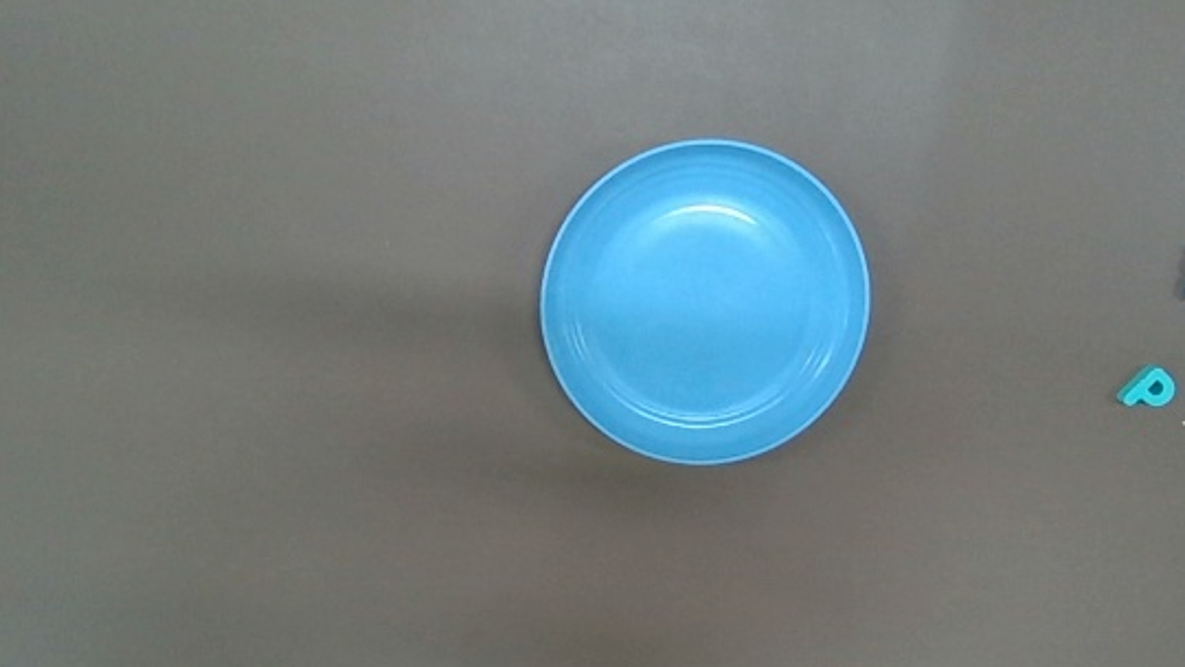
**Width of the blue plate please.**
8 inches

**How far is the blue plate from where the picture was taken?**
21 inches

